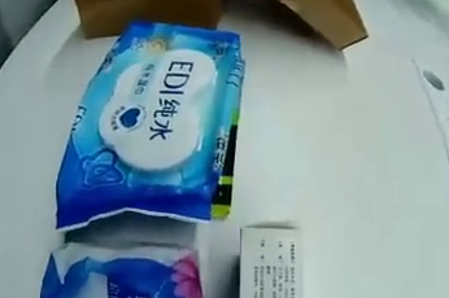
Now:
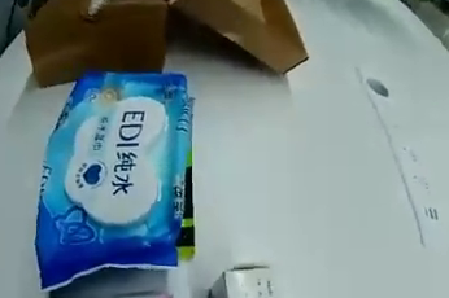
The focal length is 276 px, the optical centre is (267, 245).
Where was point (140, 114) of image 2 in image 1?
[189, 65]
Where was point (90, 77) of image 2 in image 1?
[139, 26]
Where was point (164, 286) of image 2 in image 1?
[190, 241]
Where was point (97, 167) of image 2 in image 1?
[136, 111]
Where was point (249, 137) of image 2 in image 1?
[300, 106]
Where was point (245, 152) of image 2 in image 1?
[295, 119]
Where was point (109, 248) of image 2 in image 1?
[136, 193]
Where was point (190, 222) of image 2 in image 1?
[228, 179]
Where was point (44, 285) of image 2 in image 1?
[59, 225]
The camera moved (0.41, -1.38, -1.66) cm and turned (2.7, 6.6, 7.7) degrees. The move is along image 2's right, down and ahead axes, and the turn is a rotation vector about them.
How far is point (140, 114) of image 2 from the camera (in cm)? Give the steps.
In image 1: (189, 65)
Lens distortion: too large to triangulate
Depth ≈ 17.8 cm
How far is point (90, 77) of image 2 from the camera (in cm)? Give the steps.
In image 1: (139, 26)
Lens distortion: too large to triangulate
Depth ≈ 16.4 cm
